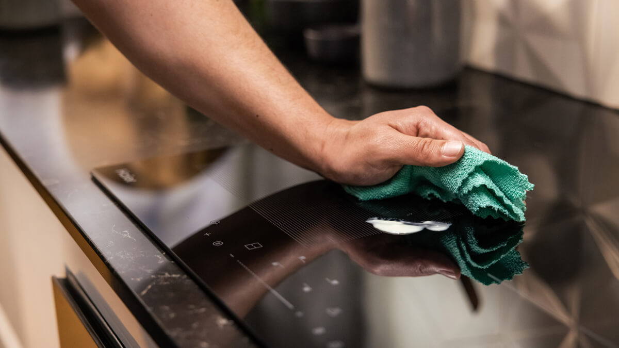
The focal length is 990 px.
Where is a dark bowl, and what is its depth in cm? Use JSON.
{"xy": [333, 43], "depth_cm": 155.4}
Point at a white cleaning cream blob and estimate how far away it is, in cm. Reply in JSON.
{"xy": [406, 226], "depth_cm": 91.6}
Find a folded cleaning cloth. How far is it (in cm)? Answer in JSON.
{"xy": [461, 185], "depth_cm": 92.1}
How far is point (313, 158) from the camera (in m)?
1.017
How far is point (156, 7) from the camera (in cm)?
101.9
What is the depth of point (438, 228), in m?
0.912
